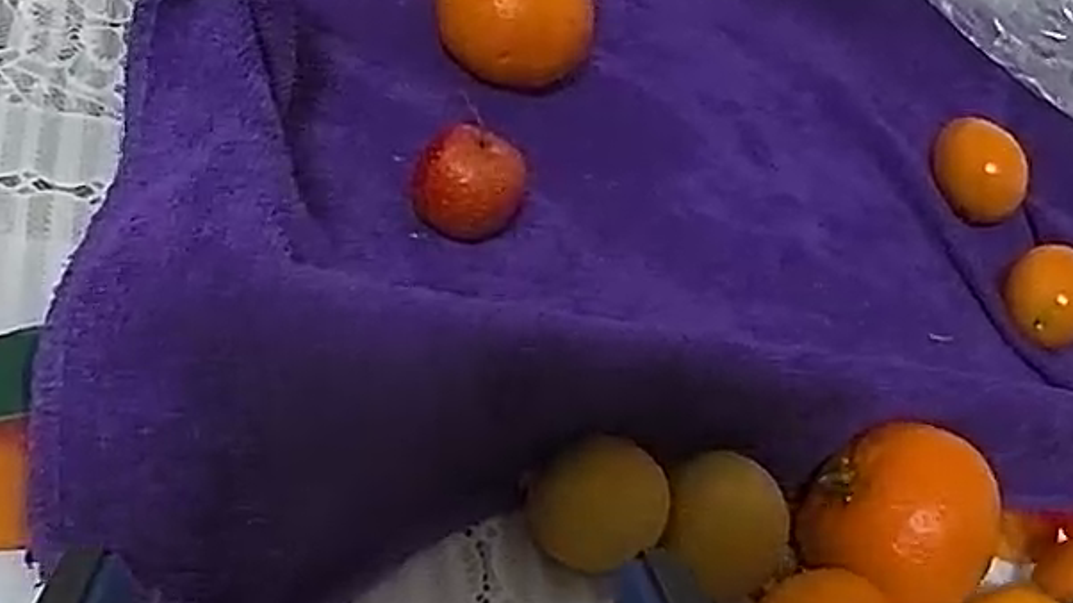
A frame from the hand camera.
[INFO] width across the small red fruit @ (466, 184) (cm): 2
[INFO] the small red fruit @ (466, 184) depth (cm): 22
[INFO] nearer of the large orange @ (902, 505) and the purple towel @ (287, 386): purple towel
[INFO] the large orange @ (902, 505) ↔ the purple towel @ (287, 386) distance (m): 0.12
